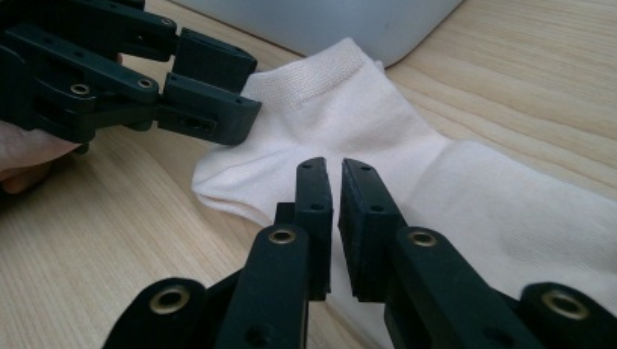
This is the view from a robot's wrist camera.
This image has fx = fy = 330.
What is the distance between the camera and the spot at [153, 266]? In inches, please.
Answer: 5.3 in
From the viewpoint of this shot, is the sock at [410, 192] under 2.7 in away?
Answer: No
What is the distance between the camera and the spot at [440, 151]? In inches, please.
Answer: 4.7 in
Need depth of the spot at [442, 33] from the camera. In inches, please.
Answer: 7.1 in
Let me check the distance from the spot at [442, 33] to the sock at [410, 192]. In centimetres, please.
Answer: 11.5 cm
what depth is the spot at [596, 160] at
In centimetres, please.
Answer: 12.4 cm
